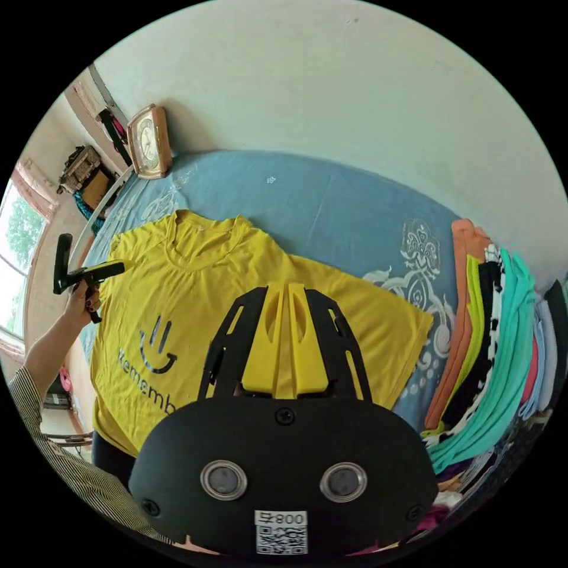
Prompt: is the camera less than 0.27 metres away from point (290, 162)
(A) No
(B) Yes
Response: (A) No

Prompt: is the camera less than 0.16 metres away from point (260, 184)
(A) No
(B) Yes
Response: (A) No

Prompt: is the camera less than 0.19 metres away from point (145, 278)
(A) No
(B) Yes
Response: (A) No

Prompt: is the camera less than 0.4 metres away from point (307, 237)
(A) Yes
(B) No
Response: (A) Yes

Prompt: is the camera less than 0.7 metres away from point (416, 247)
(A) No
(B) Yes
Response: (B) Yes

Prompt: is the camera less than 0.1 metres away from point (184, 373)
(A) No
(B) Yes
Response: (A) No

